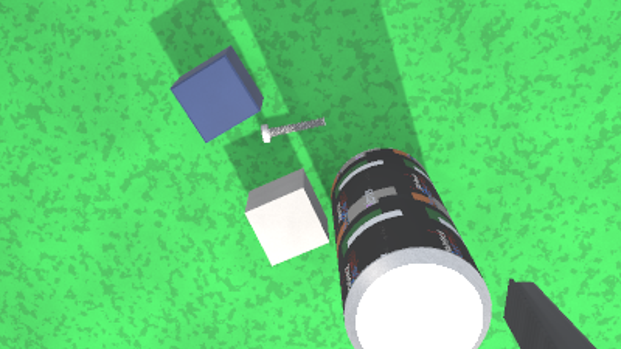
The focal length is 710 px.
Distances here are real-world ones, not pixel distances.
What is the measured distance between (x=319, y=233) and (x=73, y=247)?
141 millimetres

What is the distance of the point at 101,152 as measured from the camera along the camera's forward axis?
0.37m

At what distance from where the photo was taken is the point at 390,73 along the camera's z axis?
14.21 inches

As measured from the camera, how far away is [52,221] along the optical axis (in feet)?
1.26

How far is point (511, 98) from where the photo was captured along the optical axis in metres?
0.37

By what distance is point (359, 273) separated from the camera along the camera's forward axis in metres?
0.25

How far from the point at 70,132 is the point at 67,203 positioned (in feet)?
0.13

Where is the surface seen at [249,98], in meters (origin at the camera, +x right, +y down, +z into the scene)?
(-0.029, -0.036, 0.332)

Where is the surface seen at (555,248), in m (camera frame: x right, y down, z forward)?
(0.133, 0.041, 0.392)

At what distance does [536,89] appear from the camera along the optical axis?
0.36m

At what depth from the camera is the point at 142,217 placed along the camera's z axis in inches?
15.11

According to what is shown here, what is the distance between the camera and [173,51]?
1.168ft

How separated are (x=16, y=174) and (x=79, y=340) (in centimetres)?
10.5
